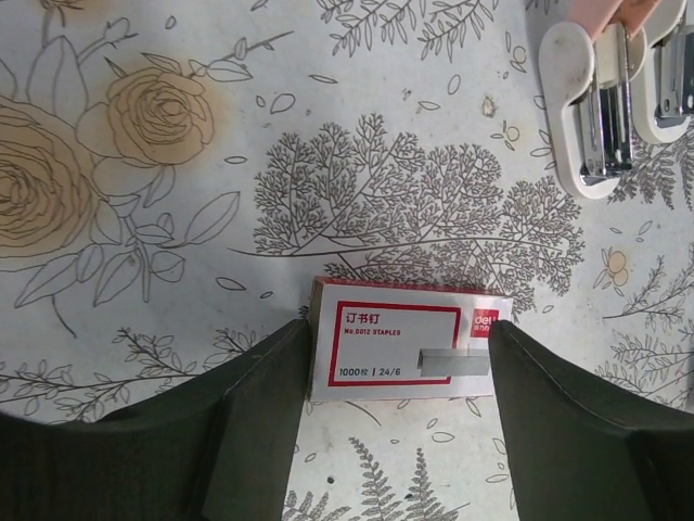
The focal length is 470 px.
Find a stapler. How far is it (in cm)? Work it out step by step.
Pixel: (593, 46)
Opposite edges: (543, 87), (630, 101)
Apparent size = sqrt((630 - 543)**2 + (101 - 87)**2) = 88 px
Real size ~ 3.1 cm
Depth = focal length * real size / apparent size = 470 * 3.1 / 88 = 16.6 cm
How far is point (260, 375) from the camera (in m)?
0.097
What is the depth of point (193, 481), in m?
0.067
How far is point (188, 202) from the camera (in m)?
0.134
